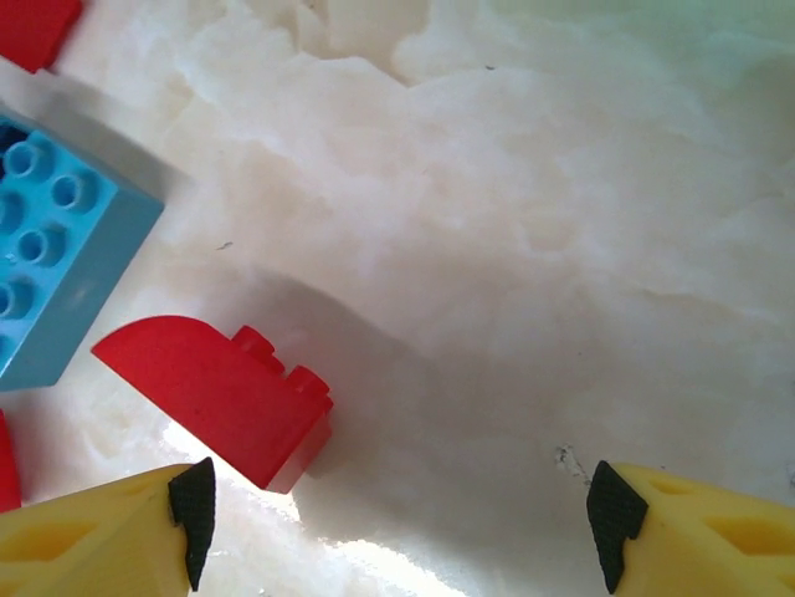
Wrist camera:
**What width must the gripper clear to close on the curved red brick @ 218,398?**
1.1 inches

**Could you estimate how far the big blue brick @ 56,268 is from the camera?**
4.9 inches

**Camera distance of the curved red brick @ 218,398?**
4.1 inches

**Length of the curved red brick @ 218,398?**
2.0 inches

